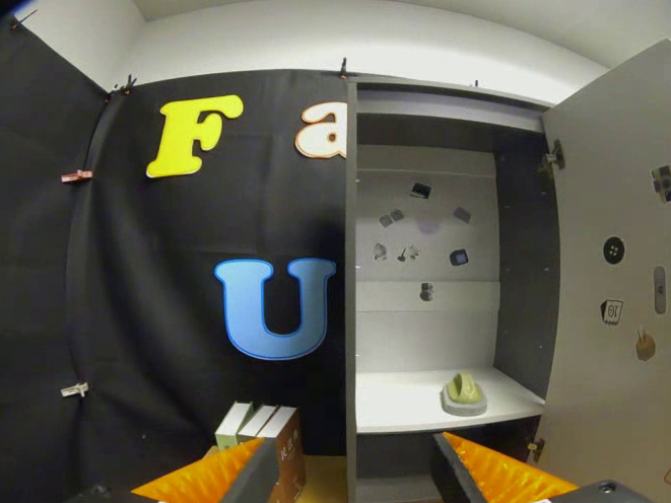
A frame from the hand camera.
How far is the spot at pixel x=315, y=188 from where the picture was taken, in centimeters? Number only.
92.5

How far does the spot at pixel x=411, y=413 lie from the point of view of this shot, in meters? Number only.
0.476

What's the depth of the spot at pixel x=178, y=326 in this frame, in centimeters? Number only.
80.0

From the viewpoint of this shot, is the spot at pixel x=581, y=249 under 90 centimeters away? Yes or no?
Yes

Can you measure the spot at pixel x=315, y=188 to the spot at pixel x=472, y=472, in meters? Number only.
0.897

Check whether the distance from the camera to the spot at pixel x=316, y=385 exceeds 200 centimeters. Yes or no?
No

